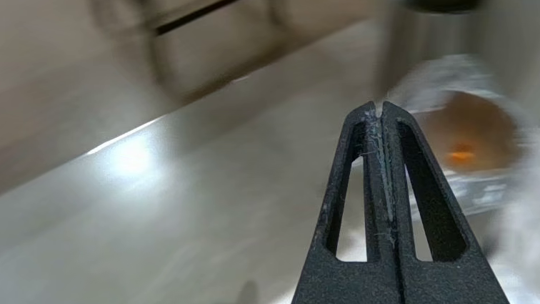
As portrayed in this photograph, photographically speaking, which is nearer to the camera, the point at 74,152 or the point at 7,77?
the point at 74,152

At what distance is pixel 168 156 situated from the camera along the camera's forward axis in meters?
1.09

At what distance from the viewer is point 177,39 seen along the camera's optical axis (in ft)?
4.66

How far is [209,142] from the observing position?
1.12m

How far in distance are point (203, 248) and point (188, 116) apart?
0.38 meters

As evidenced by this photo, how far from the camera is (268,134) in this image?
3.680 feet

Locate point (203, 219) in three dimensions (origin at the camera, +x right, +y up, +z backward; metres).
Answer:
(-0.128, -0.137, -0.970)

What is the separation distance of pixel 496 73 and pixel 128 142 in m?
0.89

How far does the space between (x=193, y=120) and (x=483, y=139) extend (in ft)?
2.26

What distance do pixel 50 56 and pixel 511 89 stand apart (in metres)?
1.24

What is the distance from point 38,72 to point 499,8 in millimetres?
1192

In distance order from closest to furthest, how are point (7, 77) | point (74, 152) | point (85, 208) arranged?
point (85, 208), point (74, 152), point (7, 77)

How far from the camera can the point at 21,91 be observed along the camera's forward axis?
51.51 inches

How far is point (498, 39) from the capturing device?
39.60 inches

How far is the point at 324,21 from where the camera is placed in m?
1.44

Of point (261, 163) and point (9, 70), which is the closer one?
point (261, 163)

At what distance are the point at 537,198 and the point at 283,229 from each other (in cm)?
54.2

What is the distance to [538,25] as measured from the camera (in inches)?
35.46

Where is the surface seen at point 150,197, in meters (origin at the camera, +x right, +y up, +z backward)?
(-0.244, -0.094, -1.021)

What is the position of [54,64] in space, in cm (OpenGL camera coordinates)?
(-58.3, 24.0, -137.6)

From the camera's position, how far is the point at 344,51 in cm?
131.9

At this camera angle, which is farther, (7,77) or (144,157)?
(7,77)

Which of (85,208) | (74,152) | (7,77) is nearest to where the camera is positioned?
(85,208)
